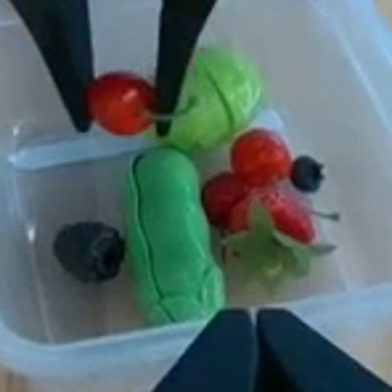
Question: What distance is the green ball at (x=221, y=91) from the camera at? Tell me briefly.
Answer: Around 35.3 cm.

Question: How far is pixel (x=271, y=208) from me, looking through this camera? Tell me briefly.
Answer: 33.5 cm, roughly.

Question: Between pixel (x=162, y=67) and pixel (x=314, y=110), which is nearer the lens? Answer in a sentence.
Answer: Pretty sure it's pixel (x=162, y=67).

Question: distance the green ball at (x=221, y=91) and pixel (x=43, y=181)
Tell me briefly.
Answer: Roughly 8.3 cm in a straight line.

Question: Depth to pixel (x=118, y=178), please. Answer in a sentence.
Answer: Pixel (x=118, y=178) sits about 36.3 cm away.

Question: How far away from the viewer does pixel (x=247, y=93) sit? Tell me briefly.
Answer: 35.9 cm, roughly.

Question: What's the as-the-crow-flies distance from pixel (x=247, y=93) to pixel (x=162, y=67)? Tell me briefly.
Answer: Approximately 4.7 cm.

